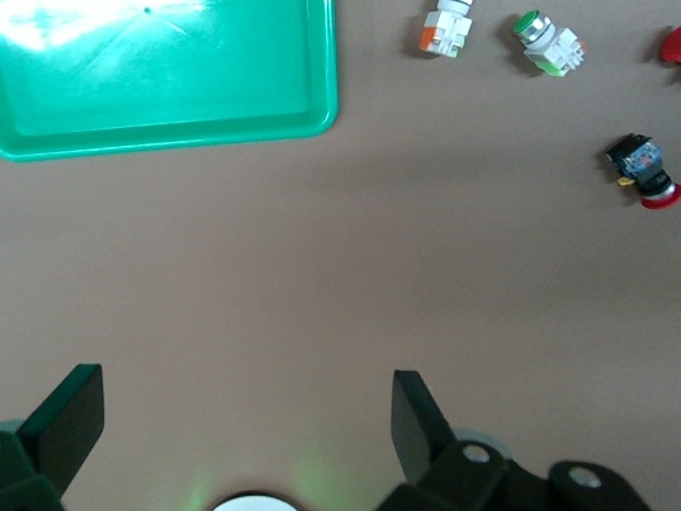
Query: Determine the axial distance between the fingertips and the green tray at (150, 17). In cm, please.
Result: 30.8 cm.
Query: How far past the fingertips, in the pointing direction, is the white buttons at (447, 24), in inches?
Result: 11.4 in.
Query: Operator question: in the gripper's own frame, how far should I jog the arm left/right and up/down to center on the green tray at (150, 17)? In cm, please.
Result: 11.0 cm to the left, 21.6 cm up.
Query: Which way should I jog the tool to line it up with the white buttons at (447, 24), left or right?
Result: Right.
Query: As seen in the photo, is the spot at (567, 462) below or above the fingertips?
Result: Below.
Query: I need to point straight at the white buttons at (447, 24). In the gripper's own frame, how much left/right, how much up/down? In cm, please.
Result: 15.9 cm to the right, 20.5 cm up.
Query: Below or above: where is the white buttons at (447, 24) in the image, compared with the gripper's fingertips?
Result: Above.
